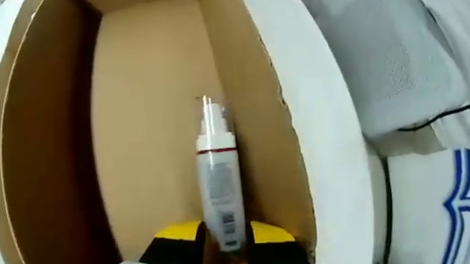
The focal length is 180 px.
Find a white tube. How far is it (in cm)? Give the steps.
Position in the image: (219, 182)
Opposite edges: (197, 176), (239, 172)
Apparent span = √((239 − 197)² + (176 − 172)²) = 42 px
Real span ≈ 2.6 cm
Depth = focal length × real span / apparent span = 180 × 2.6 / 42 = 11.1 cm
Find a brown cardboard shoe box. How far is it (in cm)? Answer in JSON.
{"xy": [120, 40], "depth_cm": 15.3}
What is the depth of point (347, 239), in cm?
15.3
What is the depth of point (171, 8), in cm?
16.7
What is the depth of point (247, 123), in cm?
11.8
